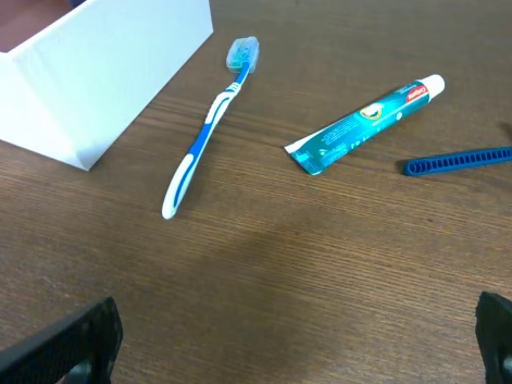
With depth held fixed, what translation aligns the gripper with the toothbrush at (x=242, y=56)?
left 1.7 inches / up 1.8 inches

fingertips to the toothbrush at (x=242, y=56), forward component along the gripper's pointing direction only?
10.3 inches

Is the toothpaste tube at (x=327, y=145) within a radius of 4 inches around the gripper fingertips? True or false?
false

